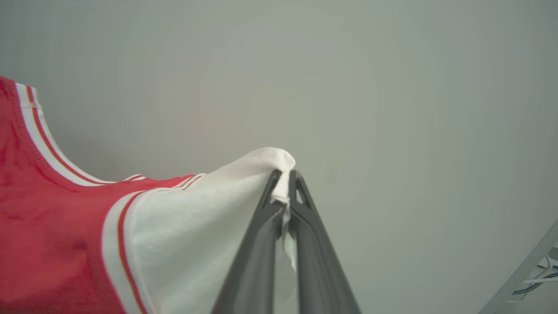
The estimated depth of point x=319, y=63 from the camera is 29.1 centimeters.
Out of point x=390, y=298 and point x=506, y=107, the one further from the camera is point x=390, y=298.
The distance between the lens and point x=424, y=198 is 31.9 centimeters.
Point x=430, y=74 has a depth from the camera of 28.3 centimeters.
